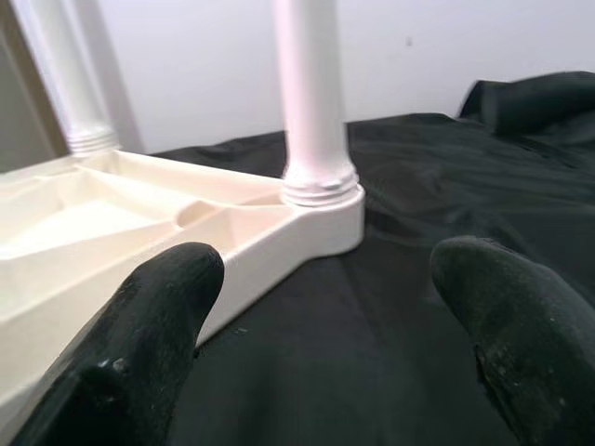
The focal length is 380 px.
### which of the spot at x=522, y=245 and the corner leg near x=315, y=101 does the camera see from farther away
the spot at x=522, y=245

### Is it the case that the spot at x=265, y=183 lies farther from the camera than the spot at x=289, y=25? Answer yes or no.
yes

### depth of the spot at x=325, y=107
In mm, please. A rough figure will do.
208 millimeters

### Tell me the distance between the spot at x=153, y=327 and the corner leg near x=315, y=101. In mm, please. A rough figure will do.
167 millimeters

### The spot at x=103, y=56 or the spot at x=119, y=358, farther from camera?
the spot at x=103, y=56

